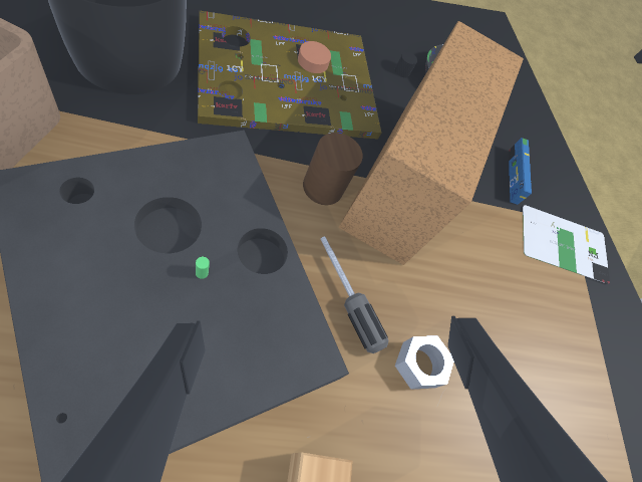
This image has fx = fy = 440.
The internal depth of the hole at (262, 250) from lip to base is 16 mm.
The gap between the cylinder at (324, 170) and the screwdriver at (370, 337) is 33 mm.
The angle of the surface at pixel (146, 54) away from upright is 3 deg.
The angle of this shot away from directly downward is 31 deg.
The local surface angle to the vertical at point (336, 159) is 90 deg.
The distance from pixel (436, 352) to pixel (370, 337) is 50 mm.
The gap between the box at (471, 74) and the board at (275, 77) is 8 mm.
